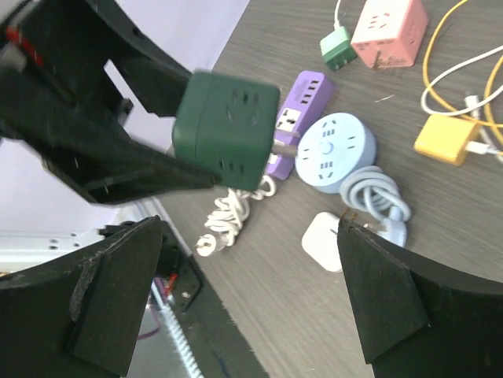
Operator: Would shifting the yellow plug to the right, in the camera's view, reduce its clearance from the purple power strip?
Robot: no
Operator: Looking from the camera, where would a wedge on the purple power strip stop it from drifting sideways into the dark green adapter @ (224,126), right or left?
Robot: left
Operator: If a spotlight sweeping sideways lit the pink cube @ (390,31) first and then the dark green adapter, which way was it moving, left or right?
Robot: left
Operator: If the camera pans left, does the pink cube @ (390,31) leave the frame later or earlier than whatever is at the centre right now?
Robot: earlier
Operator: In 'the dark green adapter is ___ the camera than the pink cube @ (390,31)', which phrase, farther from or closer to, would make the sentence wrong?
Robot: farther from
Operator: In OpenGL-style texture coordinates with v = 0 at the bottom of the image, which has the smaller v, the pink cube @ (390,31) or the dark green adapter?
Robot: the dark green adapter
